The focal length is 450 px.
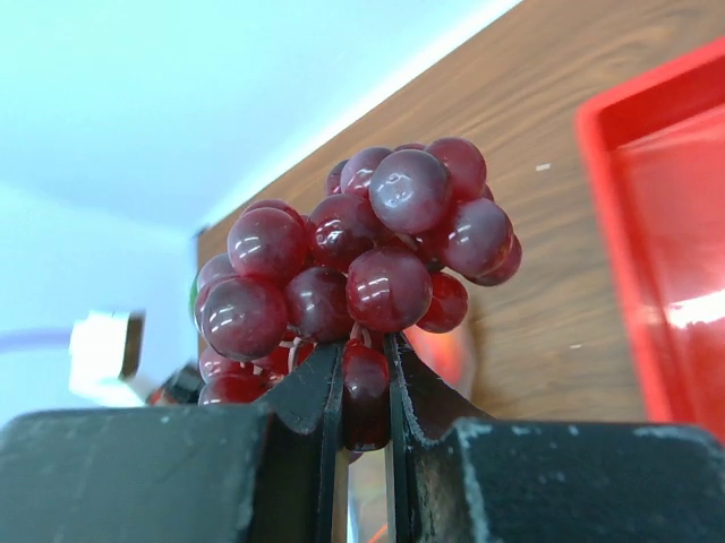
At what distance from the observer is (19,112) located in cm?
62.8

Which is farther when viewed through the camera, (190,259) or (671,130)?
(190,259)

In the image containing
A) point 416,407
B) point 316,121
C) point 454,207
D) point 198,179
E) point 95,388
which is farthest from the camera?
point 198,179

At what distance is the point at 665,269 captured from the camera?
0.388 meters

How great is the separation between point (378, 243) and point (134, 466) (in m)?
0.090

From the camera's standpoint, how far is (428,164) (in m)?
0.103

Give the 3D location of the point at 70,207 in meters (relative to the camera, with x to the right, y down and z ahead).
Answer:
(-0.585, -0.138, 0.857)

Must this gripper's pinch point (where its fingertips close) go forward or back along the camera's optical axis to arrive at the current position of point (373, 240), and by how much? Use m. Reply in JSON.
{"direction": "back", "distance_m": 0.033}

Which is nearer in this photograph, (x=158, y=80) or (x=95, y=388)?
(x=95, y=388)

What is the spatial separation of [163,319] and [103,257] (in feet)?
0.552

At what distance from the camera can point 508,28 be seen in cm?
54.6

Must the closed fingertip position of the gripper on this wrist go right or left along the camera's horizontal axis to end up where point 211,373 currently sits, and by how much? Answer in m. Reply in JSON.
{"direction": "left", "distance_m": 0.047}

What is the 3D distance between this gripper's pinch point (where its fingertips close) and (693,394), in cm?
34.7

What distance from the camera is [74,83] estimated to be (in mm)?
593

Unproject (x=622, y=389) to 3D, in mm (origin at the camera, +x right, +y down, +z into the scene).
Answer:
(227, 101, 400)

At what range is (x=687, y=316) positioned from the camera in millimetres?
373

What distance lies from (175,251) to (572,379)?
0.865m

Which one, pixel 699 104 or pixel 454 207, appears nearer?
pixel 454 207

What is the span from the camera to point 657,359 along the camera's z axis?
332 mm

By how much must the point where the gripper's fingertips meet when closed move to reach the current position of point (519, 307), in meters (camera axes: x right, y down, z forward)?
(0.160, 0.013, 0.328)

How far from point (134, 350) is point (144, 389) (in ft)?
0.088

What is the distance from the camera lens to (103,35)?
0.533m

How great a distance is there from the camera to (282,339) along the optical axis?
113mm

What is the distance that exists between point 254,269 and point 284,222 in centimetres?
1.5

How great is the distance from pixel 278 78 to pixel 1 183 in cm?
54.5

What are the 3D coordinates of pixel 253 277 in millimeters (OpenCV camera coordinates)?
(-30, 0, 114)

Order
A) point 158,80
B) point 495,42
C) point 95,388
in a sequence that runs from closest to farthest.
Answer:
1. point 95,388
2. point 495,42
3. point 158,80
